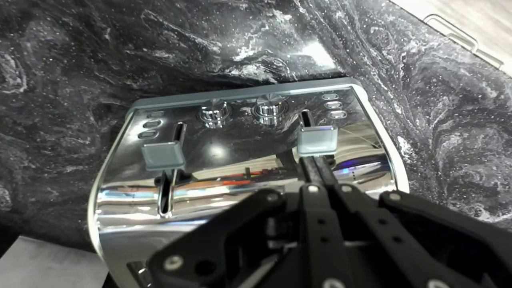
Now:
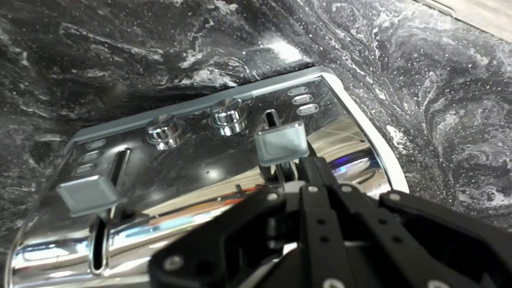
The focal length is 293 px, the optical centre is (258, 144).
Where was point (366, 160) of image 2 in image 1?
[378, 163]
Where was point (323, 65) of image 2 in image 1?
[353, 77]
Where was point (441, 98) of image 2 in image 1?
[450, 120]
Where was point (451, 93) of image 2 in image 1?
[459, 117]
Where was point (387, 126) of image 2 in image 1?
[398, 137]
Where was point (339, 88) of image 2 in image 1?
[364, 99]
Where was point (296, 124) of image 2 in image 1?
[331, 127]
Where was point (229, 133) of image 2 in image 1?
[267, 122]
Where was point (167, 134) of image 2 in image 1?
[217, 116]
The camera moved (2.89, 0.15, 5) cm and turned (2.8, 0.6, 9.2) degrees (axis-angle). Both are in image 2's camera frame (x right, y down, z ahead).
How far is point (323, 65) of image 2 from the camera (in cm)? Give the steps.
In image 1: (353, 77)
Lens distortion: small
Corrected for the turn = (353, 77) rotated by (-2.8, -0.6, -9.2) degrees = (338, 78)
Disparity in x = 338 - 323 = 15 px
Pixels from centre = 338 - 258 = 80 px
Depth = (focal length * move right - pixels from centre * move ahead) / disparity = (293 * 2.89 - 80 * 5) / 15 = (846.77 - 400) / 15 = 446.77 / 15 = 29.8 cm
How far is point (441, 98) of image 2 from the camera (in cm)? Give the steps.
In image 1: (450, 120)
Lens distortion: small
Corrected for the turn = (450, 120) rotated by (-2.8, -0.6, -9.2) degrees = (440, 105)
Disparity in y = 105 - 98 = 7 px, too small to triangulate
Estimated depth ≈ 34.0 cm
